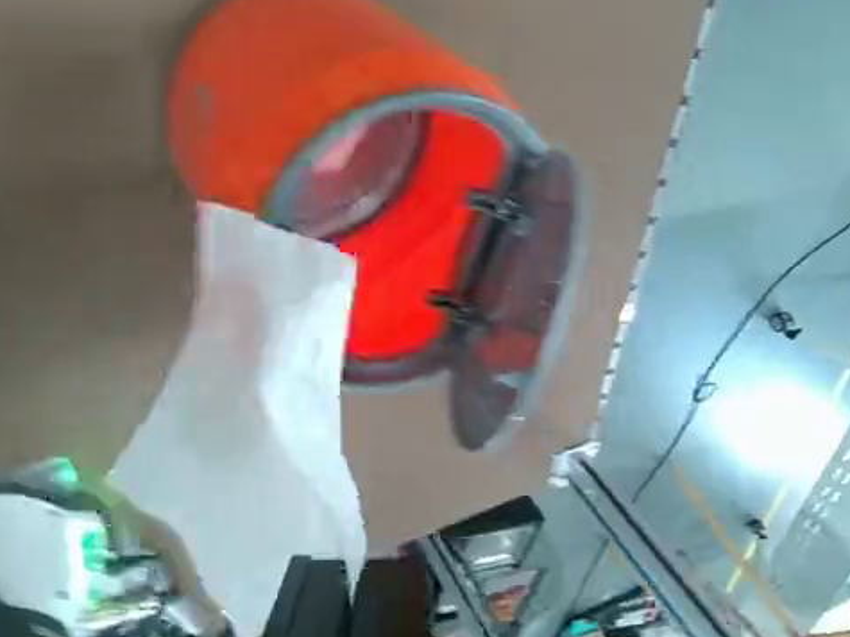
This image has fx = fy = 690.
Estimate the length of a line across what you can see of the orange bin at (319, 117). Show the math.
Actual span ≈ 22.8 cm
Opposite edges: (218, 5), (475, 291)
Span in pixels = √((475 - 218)² + (291 - 5)²) = 385 px
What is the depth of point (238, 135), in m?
0.322
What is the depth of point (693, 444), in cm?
251.3
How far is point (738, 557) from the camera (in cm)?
285.0
